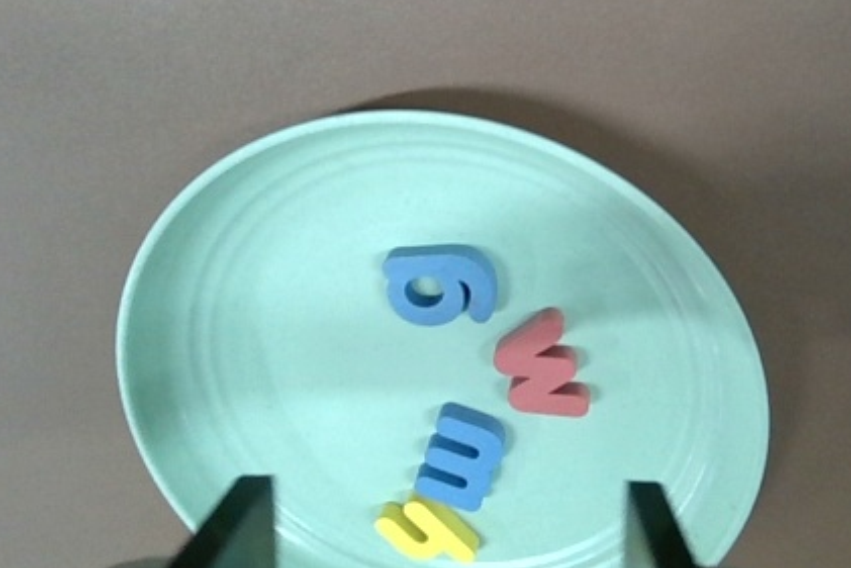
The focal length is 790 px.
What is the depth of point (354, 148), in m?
0.220
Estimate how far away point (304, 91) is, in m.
0.228
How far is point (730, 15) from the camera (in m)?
0.203
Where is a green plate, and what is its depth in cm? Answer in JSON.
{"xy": [265, 356], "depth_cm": 26.2}
